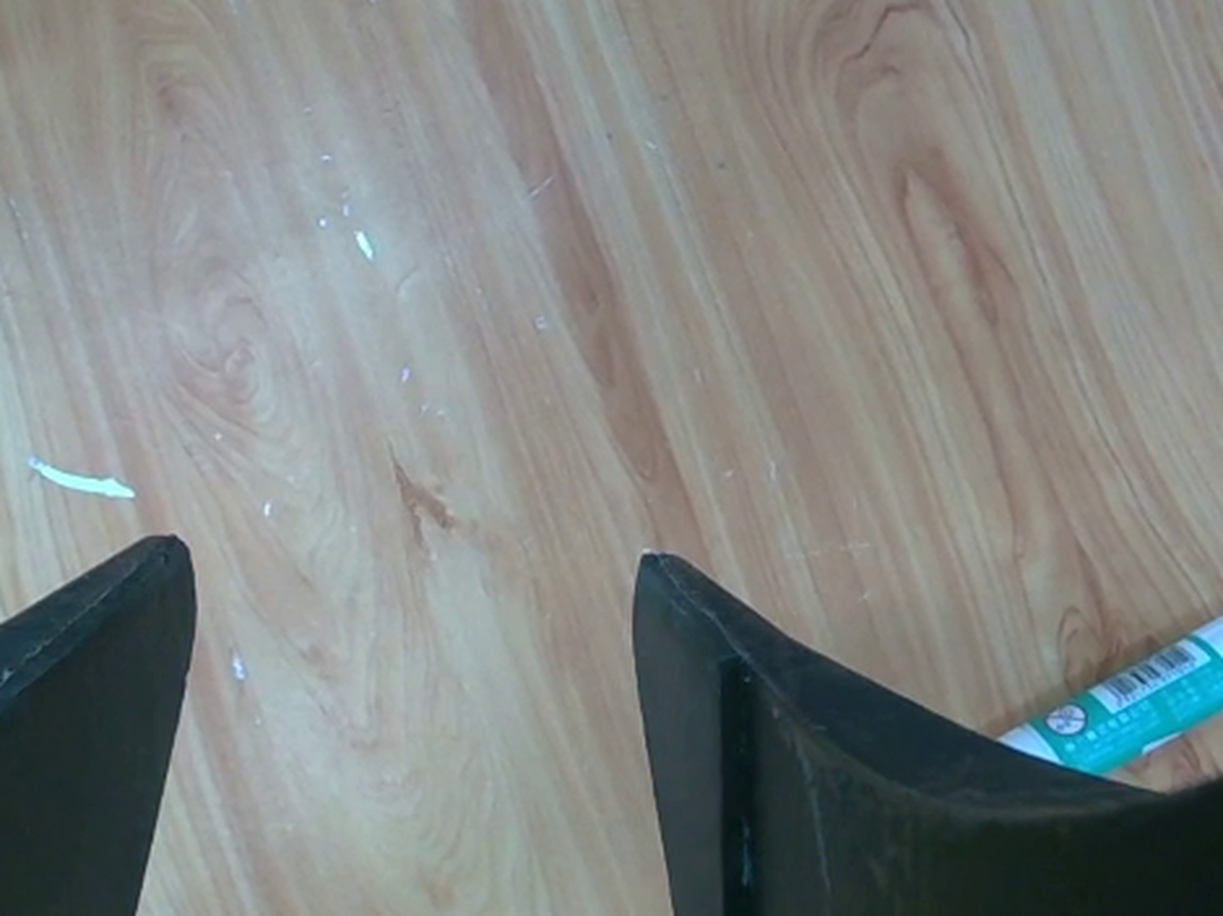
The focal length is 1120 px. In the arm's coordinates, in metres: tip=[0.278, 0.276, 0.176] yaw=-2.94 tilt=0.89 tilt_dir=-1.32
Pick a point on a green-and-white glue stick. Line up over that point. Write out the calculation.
Green-and-white glue stick: at (1219, 667)
Where the gripper would land: (474, 510)
Gap right in the picture ≈ 0.187 m
Gap up in the picture ≈ -0.038 m
Picture right, in the arm's axes = (cos(yaw), sin(yaw)) = (cos(-2.94), sin(-2.94)) = (-0.980, -0.200)
Picture up, in the arm's axes = (-sin(yaw), cos(yaw)) = (0.200, -0.980)
Move = gap right · picture right + gap up · picture up = 0.187 · (-0.980, -0.200) + (-0.038) · (0.200, -0.980) = (-0.191, 0.000) m
Target = tip + move = (0.278, 0.276) + (-0.191, 0.000) = (0.087, 0.276) m
Length of the move = √((-0.191)² + 0.000²) = 0.191 m
Lined up to begin with (within 0.02 m)? 0.191 ≥ 0.02, so no
